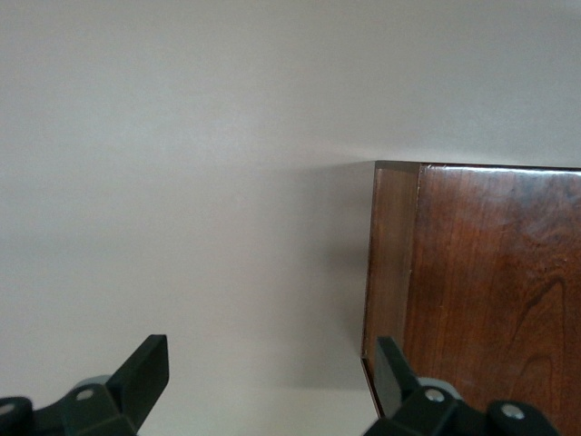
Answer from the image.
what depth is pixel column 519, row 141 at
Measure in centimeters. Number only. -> 54.9
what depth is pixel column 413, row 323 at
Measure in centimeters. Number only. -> 38.0
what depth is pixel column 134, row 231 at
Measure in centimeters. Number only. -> 58.3
